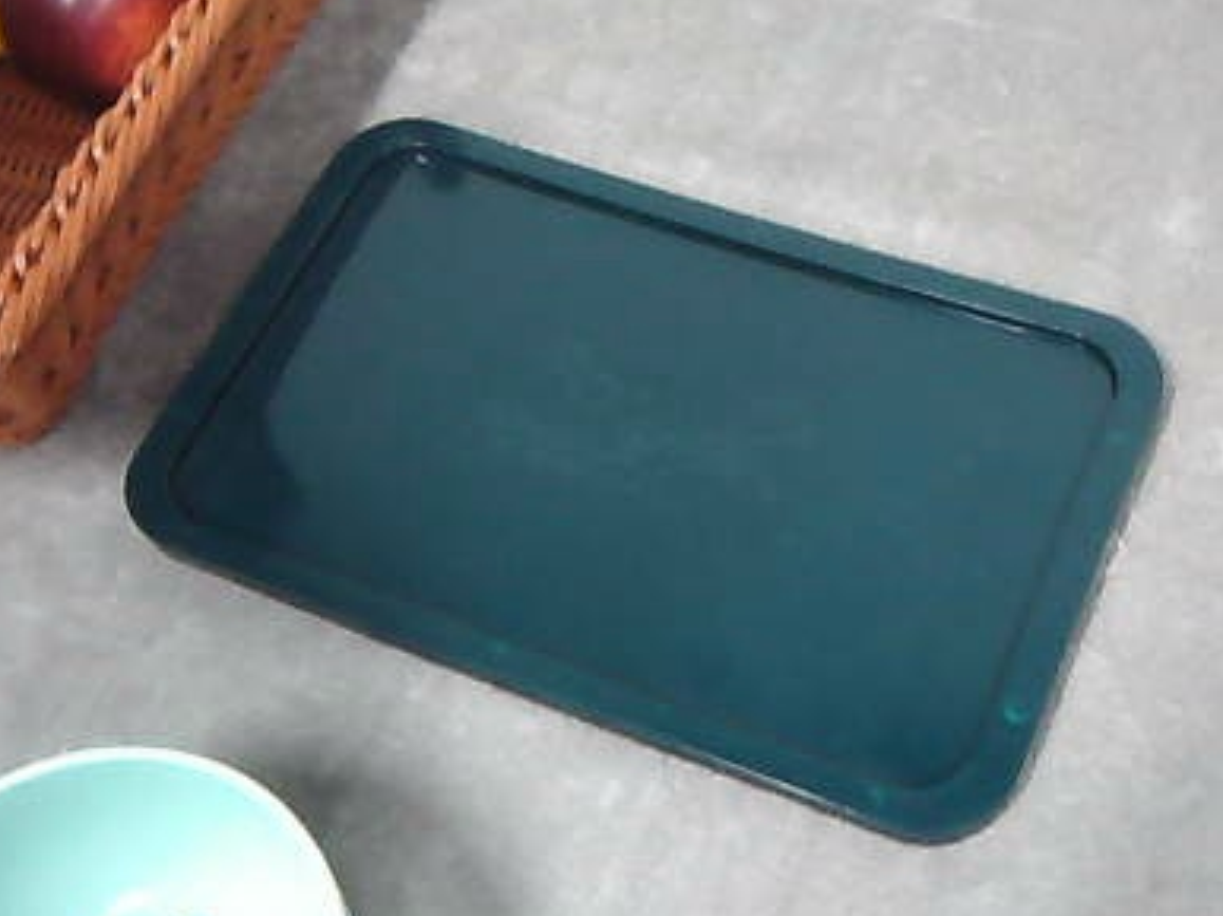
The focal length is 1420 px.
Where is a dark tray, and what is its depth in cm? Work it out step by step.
Location: (660, 470)
Opposite edges: (246, 290), (1090, 610)
Size in the image = √((1090 − 246)² + (610 − 290)²) = 903 px
Physical size ≈ 27.5 cm
Distance = focal length × physical size ÷ size in the image = 1420 × 27.5 ÷ 903 = 43.2 cm
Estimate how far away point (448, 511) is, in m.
0.41
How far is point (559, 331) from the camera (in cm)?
43.3
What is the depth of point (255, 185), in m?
0.47
